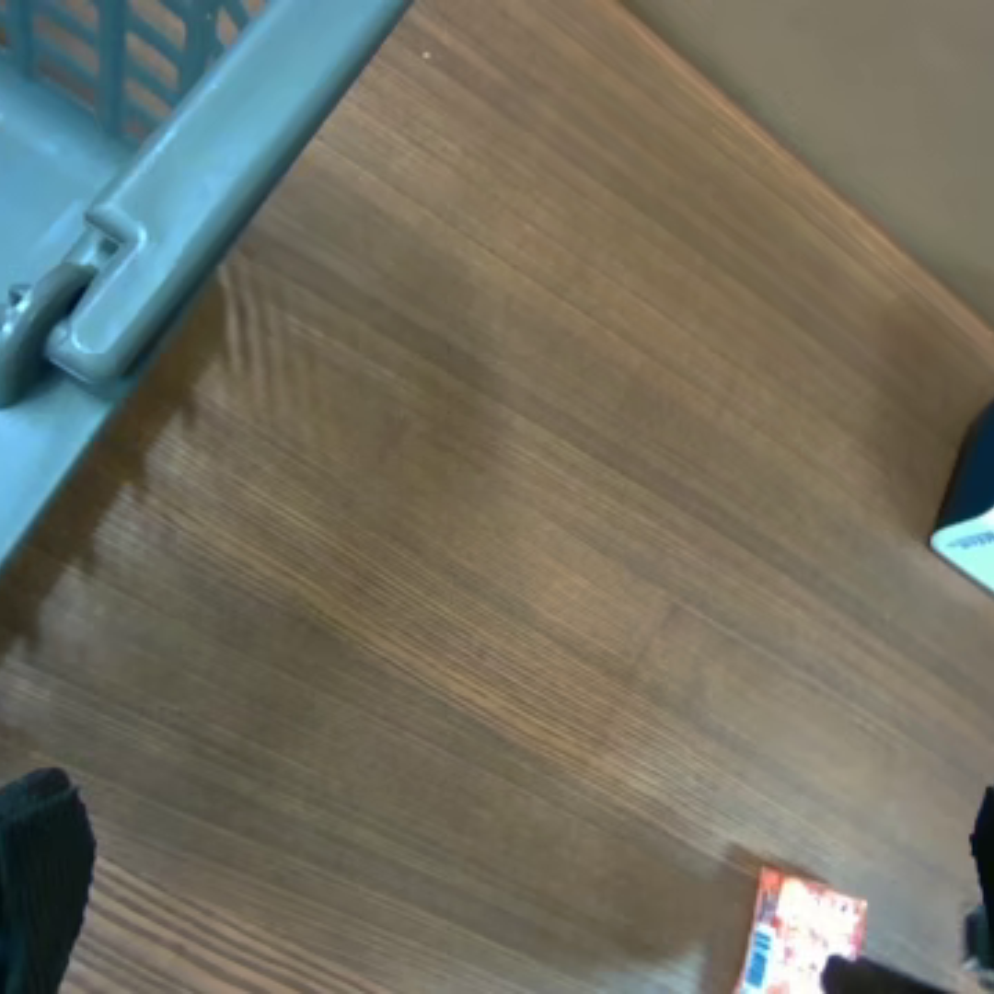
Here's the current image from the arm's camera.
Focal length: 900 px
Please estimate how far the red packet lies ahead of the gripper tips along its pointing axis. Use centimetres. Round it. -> Roughly 25 cm
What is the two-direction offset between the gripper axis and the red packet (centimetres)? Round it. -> Right: 14 cm, down: 33 cm
